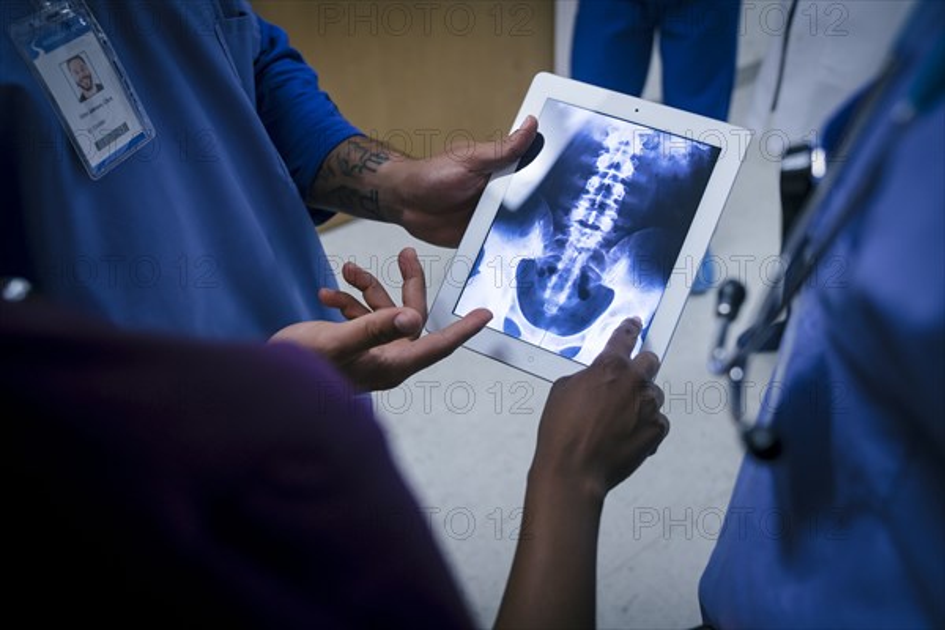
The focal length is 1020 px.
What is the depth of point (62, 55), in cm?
63.9
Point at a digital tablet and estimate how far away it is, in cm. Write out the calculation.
Pixel: (591, 227)
Endpoints: (481, 350), (692, 114)
Size in pixels = √((692 - 481)² + (350 - 114)²) = 317 px
Actual size ≈ 25.5 cm
Depth = focal length × actual size / size in pixels = 1020 × 25.5 / 317 = 82.1 cm
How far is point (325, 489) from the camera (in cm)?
45.5
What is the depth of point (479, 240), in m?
0.835
